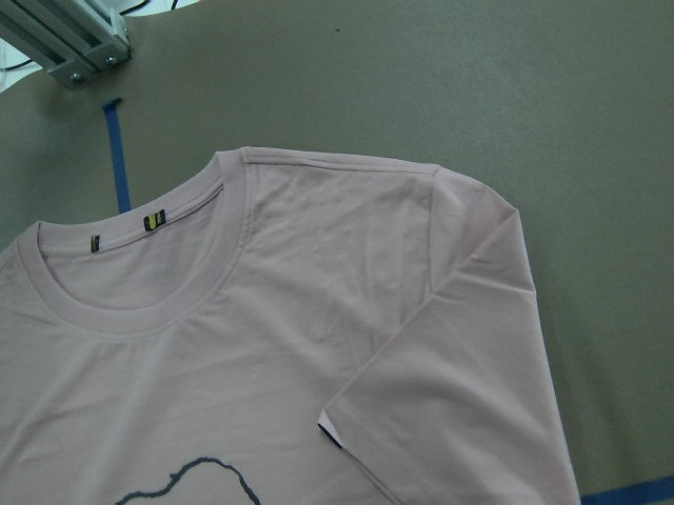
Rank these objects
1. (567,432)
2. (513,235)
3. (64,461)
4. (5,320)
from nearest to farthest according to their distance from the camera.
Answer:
1. (567,432)
2. (513,235)
3. (64,461)
4. (5,320)

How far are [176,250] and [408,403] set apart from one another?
7.29 inches

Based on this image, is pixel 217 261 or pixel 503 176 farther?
pixel 217 261

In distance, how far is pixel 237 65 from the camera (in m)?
0.359

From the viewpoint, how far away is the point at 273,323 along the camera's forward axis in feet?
1.003

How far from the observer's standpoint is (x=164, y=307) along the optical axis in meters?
0.329

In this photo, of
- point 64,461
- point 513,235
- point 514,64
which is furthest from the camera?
point 64,461

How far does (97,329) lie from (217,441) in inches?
4.73

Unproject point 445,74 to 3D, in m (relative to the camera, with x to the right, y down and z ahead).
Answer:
(0.069, -0.114, 0.313)

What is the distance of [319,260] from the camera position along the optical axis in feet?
1.008

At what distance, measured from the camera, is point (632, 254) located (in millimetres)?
260

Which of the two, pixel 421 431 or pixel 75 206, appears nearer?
pixel 421 431

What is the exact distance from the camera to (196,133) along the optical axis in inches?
13.99

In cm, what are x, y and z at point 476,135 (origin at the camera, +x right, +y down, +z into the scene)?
(8.5, -7.1, 29.8)

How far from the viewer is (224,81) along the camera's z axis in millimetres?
358

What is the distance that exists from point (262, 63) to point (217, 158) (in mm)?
77

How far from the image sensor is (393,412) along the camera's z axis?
0.274 metres

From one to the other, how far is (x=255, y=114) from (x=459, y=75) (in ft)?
0.464

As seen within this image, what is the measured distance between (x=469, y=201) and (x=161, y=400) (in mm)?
231

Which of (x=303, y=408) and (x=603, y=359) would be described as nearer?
(x=603, y=359)

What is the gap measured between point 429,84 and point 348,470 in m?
0.241

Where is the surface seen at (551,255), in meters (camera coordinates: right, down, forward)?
(0.119, 0.002, 0.271)

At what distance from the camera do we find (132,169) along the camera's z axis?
364 mm
